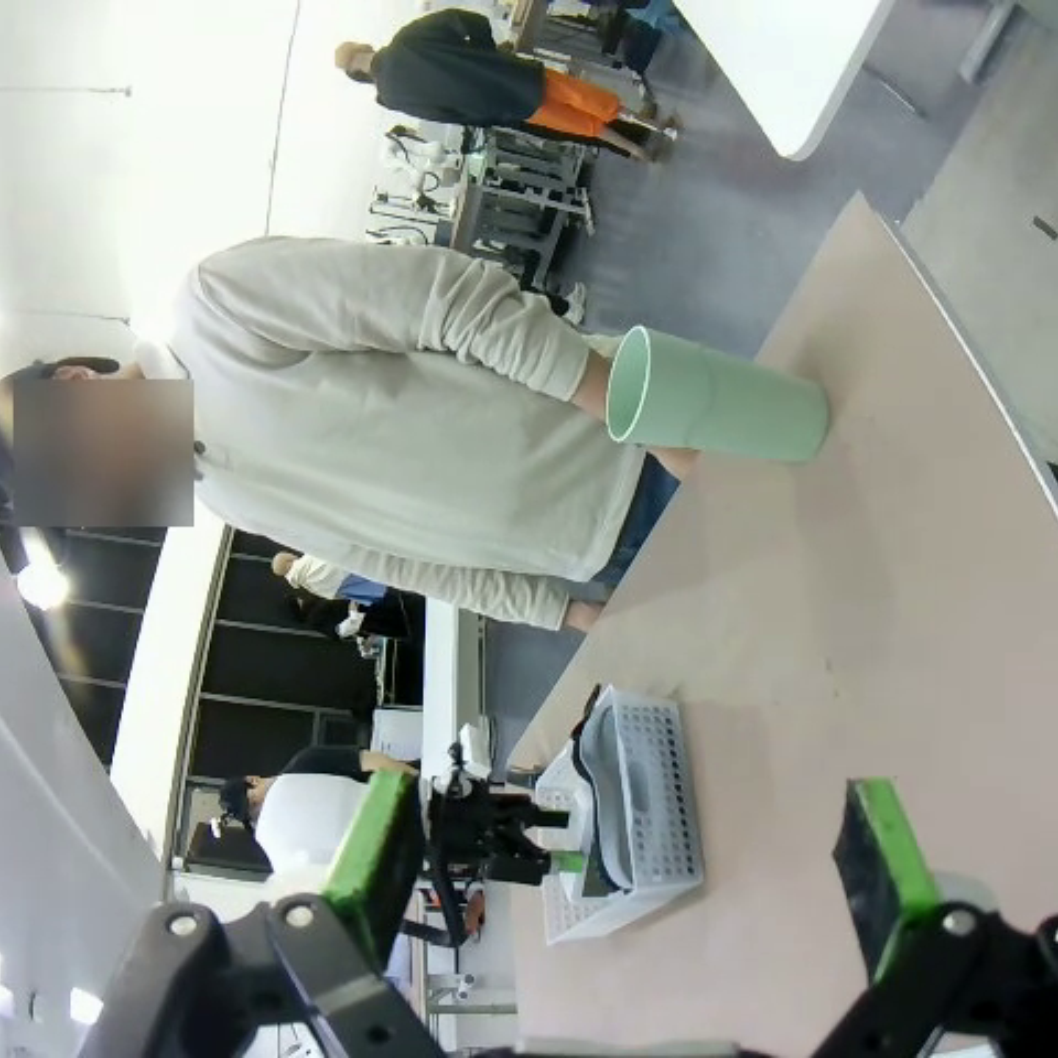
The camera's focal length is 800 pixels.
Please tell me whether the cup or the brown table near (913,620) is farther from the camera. cup
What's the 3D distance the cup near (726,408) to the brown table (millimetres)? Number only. 201
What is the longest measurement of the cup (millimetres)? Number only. 173
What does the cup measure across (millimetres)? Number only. 72
